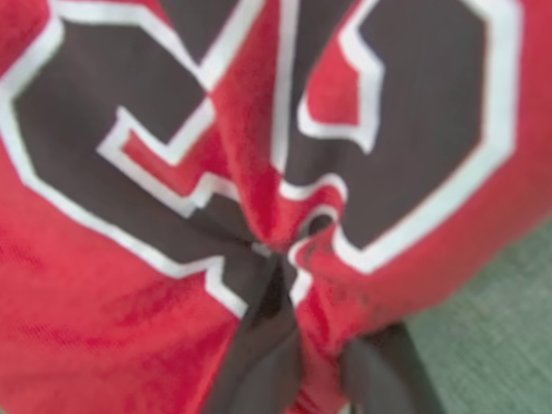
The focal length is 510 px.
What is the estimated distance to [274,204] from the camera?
94 mm

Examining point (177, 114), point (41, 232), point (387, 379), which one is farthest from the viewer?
point (41, 232)

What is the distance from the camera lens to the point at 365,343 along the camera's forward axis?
0.08 m

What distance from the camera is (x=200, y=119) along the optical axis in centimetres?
10.0

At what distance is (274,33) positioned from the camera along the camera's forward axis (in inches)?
3.37

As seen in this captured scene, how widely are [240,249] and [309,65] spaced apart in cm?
3.9

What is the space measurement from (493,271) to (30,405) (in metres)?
0.12

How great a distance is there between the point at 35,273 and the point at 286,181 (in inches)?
2.85

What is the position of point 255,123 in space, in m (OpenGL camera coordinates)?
(-0.003, 0.015, -0.089)

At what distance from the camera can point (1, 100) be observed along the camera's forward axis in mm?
119

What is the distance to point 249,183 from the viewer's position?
0.304 feet

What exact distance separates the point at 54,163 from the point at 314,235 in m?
0.06

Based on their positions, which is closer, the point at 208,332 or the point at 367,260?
the point at 367,260

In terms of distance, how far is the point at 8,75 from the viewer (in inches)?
4.65

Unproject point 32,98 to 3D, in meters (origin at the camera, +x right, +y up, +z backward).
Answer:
(-0.054, 0.024, -0.116)

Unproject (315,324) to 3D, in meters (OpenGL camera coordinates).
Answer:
(0.006, -0.019, -0.082)

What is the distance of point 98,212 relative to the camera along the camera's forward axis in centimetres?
11.2

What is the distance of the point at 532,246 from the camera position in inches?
3.22

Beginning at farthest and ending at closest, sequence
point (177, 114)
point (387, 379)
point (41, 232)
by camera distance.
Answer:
point (41, 232) → point (177, 114) → point (387, 379)

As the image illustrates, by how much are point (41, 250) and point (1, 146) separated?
0.084 ft

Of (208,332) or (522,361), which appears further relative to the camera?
(208,332)

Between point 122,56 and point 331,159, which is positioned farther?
point 122,56

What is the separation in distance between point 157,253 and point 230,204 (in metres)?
0.02
